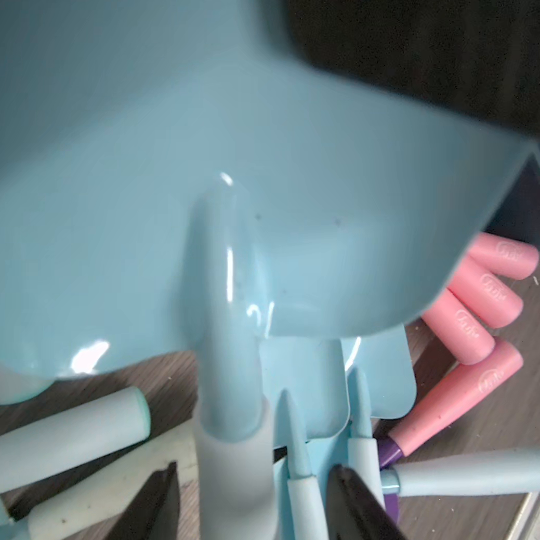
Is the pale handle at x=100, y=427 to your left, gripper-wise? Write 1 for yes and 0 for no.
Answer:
1
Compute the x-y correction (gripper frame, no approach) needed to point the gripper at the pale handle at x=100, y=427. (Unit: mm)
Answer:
left 66 mm, down 33 mm
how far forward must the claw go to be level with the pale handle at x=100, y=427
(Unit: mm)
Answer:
52 mm
